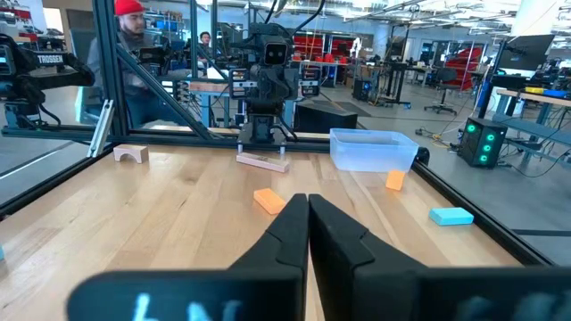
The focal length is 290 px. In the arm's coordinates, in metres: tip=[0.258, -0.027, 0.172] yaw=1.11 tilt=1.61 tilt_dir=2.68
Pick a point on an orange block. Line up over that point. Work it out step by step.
Orange block: at (266, 197)
Where the gripper would land: below the image
Offset right in the image ≈ -0.030 m
Offset up in the image ≈ 0.359 m
Image right, in the arm's axes = (cos(yaw), sin(yaw)) = (cos(1.11), sin(1.11)) = (0.445, 0.896)
Image up, in the arm's axes = (-sin(yaw), cos(yaw)) = (-0.896, 0.445)
Move = offset right × image right + offset up × image up = -0.030 × (0.445, 0.896) + 0.359 × (-0.896, 0.445) = (-0.335, 0.133) m
Goal = tip + move = (0.258, -0.027) + (-0.335, 0.133) = (-0.077, 0.106) m
Distance to move = √((-0.335)² + 0.133²) = 0.360 m
Lined up before the move (within 0.02 m)? 0.360 ≥ 0.02, so no
